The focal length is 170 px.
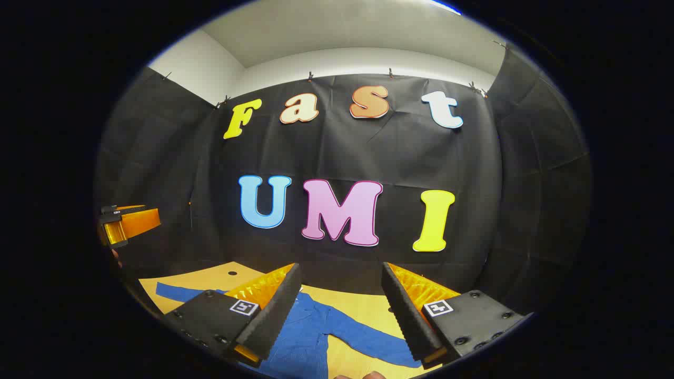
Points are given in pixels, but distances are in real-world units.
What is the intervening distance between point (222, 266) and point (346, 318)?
0.79 meters

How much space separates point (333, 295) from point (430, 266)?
1.568 ft

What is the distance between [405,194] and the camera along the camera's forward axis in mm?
638

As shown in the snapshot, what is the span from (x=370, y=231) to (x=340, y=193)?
0.22 meters

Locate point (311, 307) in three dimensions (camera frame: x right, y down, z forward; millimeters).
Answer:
(-113, 520, 528)

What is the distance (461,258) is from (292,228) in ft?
2.68

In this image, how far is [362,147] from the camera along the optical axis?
2.246 feet

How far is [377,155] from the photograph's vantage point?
670 mm

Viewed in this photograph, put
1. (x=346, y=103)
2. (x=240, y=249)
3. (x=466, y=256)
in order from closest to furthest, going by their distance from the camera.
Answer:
(x=466, y=256) → (x=346, y=103) → (x=240, y=249)

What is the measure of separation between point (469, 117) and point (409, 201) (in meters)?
0.60

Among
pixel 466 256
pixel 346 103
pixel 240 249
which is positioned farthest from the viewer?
pixel 240 249

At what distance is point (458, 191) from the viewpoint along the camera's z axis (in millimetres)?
580

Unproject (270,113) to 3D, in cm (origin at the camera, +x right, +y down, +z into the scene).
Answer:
(-39.3, -52.9, 80.3)

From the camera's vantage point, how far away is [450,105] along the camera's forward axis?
0.58m

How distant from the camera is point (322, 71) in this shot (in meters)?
0.80

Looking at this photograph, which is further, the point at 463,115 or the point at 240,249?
the point at 240,249

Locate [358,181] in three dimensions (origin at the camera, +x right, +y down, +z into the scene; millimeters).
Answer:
(81, -63, 682)

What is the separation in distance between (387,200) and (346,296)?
545mm

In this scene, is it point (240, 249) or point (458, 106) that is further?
point (240, 249)

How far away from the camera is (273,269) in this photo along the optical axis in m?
0.78

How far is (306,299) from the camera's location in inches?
23.01

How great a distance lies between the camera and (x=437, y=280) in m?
0.59

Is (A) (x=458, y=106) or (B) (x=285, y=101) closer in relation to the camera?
(A) (x=458, y=106)
